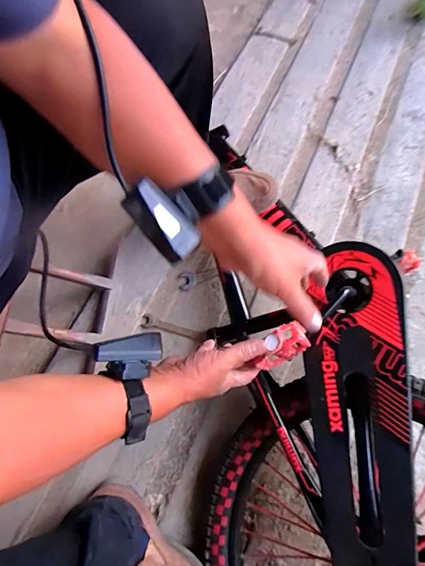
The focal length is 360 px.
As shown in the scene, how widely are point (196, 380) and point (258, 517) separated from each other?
0.36 metres

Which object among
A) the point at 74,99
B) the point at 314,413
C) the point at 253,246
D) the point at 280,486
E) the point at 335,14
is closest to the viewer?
the point at 74,99

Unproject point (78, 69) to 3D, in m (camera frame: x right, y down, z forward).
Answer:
(-0.093, -0.149, 0.245)

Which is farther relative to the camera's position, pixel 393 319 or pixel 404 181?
pixel 404 181

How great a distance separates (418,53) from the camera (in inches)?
35.66

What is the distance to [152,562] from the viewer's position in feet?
1.84

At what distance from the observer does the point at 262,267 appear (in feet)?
1.13

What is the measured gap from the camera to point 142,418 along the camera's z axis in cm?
40.0

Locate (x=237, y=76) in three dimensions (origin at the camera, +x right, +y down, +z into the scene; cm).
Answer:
(6.9, -57.4, 93.8)

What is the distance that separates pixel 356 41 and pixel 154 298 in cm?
91.5

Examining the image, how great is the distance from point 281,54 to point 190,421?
95.5cm

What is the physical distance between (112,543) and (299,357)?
39.5cm

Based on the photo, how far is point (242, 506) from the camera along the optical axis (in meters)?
0.59

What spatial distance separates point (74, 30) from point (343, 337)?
0.49 meters

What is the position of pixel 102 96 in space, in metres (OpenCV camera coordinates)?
(-0.080, -0.137, 0.258)

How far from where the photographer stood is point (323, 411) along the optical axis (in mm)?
543

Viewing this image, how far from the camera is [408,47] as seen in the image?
921mm

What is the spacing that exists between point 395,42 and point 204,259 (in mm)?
852

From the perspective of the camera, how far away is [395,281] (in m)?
0.52

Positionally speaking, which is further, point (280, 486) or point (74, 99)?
point (280, 486)

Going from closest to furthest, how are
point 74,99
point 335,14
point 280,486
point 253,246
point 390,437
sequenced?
point 74,99 < point 253,246 < point 390,437 < point 280,486 < point 335,14

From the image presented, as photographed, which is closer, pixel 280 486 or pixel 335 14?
pixel 280 486

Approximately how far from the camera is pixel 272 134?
0.86 meters
